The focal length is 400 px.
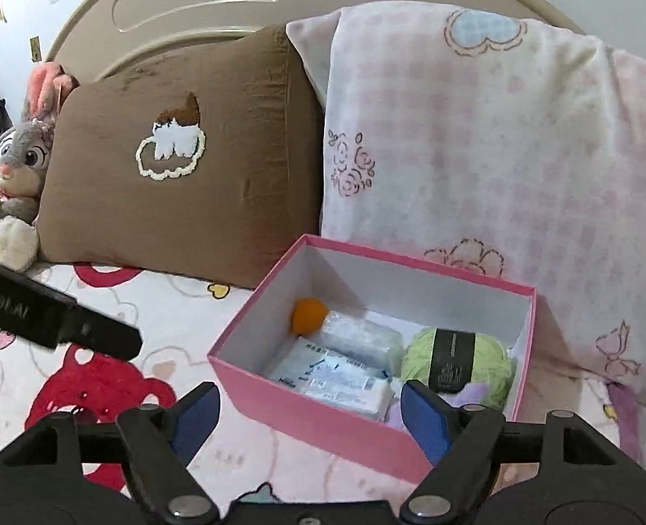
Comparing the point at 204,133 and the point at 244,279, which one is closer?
the point at 204,133

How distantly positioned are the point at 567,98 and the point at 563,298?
0.211 m

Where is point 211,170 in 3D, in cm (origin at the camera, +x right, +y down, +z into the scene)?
(-14.4, -12.3, 50.9)

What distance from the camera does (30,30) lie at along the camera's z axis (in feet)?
2.841

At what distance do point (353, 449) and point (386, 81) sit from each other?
0.362 meters

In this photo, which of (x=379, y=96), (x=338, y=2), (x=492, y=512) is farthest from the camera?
(x=338, y=2)

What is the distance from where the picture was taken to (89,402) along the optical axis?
1.495 feet

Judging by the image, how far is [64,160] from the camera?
2.171 ft

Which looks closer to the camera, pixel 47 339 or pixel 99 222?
pixel 47 339

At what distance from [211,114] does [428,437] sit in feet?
1.588

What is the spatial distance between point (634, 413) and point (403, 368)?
295 mm

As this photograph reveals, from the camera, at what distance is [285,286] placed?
0.486m

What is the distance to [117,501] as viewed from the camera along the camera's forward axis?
0.051 meters

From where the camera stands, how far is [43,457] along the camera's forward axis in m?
0.067

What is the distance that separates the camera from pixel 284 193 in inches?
19.82

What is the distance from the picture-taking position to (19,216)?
69.6 cm

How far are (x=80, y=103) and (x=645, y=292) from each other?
95.7 centimetres

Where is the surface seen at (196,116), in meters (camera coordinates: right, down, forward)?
(-0.167, -0.199, 0.502)

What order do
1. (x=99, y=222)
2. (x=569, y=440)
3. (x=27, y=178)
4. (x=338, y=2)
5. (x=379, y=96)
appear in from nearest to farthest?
(x=569, y=440) → (x=379, y=96) → (x=338, y=2) → (x=99, y=222) → (x=27, y=178)

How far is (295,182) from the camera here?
50.7 cm

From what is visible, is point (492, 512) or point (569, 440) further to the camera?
point (569, 440)

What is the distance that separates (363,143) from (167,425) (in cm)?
37.5

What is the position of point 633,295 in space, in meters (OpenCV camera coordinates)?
(0.331, 0.026, 0.338)
